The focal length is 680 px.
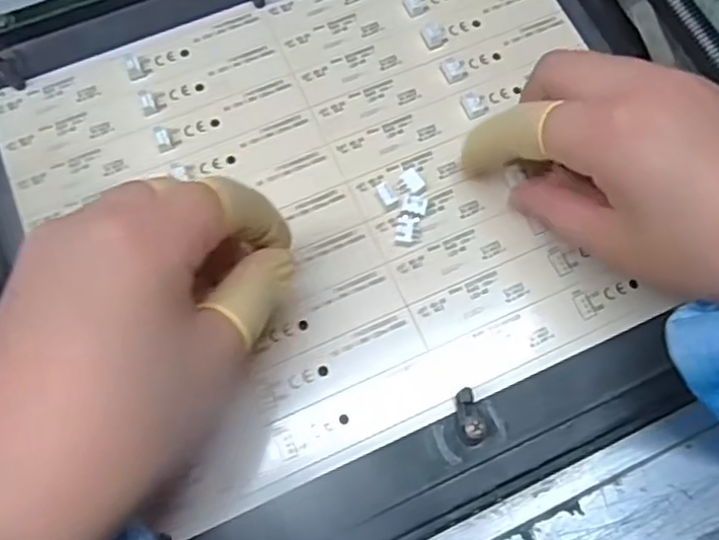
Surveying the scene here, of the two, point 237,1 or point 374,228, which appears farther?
point 237,1

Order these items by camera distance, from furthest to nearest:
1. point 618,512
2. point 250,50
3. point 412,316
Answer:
point 250,50, point 412,316, point 618,512

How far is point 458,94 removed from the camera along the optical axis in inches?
11.98

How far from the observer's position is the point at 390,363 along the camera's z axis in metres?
0.270

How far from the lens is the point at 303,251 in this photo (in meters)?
0.282

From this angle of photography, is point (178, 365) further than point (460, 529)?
No

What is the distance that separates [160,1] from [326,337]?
0.180 m

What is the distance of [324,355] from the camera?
0.269m

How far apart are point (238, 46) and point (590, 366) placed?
208 mm

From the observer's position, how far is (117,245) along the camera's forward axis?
0.173 meters

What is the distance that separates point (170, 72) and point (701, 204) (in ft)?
0.738

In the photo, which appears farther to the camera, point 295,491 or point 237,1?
point 237,1

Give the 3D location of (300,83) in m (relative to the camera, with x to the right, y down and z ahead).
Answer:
(-0.027, -0.084, 0.307)

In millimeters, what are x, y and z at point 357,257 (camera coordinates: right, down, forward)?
(-1, -5, 281)

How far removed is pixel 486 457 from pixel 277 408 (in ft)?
0.265

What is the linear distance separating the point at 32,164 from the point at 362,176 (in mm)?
140

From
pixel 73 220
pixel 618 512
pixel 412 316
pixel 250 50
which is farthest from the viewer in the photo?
pixel 250 50

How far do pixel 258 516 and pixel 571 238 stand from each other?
0.502ft

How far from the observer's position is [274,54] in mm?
312

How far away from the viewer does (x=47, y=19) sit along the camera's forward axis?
309mm

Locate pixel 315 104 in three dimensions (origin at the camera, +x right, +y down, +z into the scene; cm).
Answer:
(-2.0, -7.4, 30.3)

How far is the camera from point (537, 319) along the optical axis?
0.898 feet

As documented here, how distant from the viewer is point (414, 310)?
0.275m
